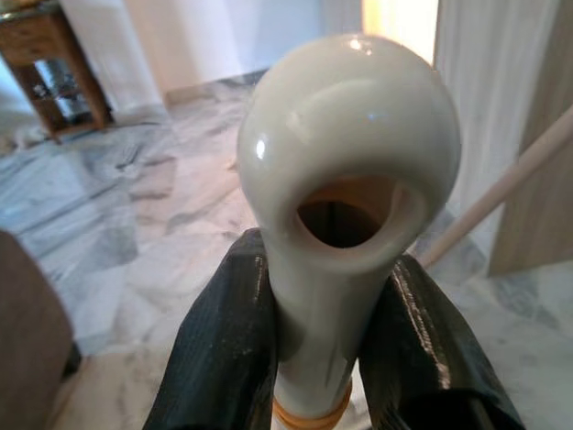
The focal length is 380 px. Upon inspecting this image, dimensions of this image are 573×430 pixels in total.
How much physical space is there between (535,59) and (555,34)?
0.146 ft

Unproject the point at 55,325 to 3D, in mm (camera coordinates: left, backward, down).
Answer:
(553, -889, 264)

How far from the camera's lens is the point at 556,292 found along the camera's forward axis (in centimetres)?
93.4

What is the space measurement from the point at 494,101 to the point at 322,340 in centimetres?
91.2

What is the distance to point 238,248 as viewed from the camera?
7.7cm

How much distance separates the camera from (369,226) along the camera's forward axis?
0.064 meters

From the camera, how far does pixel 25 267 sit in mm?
846

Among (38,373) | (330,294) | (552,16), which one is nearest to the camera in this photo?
(330,294)

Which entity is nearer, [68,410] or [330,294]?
[330,294]

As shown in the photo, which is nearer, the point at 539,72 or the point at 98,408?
the point at 539,72

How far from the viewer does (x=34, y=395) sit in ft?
2.648

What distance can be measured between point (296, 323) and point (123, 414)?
3.325ft

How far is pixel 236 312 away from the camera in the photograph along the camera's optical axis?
0.208 feet

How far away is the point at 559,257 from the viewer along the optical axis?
0.984m

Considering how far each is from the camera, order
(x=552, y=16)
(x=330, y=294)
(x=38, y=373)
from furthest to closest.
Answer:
1. (x=38, y=373)
2. (x=552, y=16)
3. (x=330, y=294)

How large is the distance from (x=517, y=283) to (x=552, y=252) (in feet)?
0.400

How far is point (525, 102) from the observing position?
72.8 cm

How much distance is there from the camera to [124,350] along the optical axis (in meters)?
1.031

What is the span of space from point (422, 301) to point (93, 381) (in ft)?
3.696

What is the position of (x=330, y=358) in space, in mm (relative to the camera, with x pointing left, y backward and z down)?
(-9, -75, 29)

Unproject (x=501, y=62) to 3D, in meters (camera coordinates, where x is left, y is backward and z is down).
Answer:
(-0.446, -0.769, -0.317)
